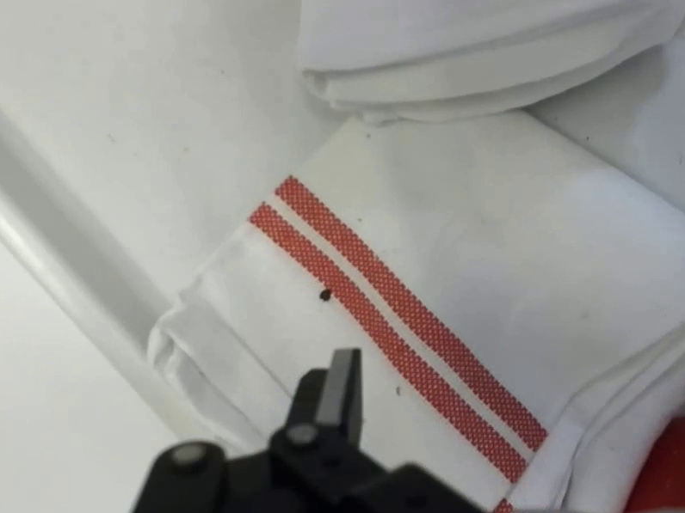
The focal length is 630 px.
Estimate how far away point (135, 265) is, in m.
0.250
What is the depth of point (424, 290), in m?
0.242
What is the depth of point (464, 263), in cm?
24.1
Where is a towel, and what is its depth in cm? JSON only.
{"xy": [433, 58], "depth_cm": 19.5}
